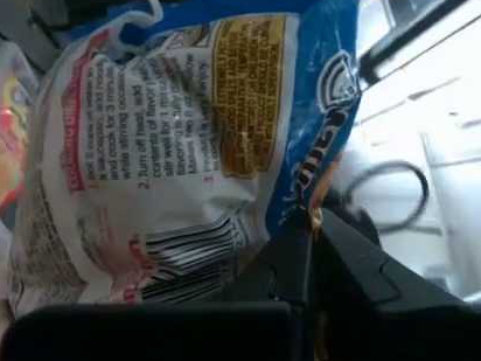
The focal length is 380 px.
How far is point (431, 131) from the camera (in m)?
3.194
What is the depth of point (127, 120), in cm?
10.1
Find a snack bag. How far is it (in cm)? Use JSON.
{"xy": [192, 116], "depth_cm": 10.3}
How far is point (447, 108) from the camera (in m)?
2.943
